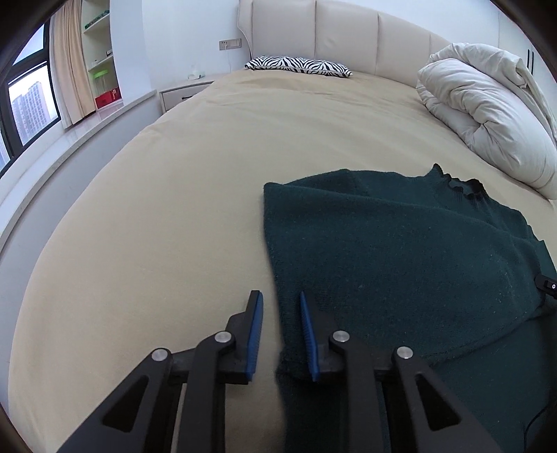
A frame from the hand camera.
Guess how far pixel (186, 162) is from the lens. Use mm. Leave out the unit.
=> 220
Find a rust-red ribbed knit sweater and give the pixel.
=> Rust-red ribbed knit sweater not visible
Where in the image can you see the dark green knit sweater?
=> (400, 254)
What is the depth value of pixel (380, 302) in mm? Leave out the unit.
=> 112
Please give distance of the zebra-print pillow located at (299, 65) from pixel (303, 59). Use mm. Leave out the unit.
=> 86
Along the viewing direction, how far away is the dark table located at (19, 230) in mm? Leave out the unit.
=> Not visible
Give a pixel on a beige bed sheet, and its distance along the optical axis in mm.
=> (174, 209), 169mm
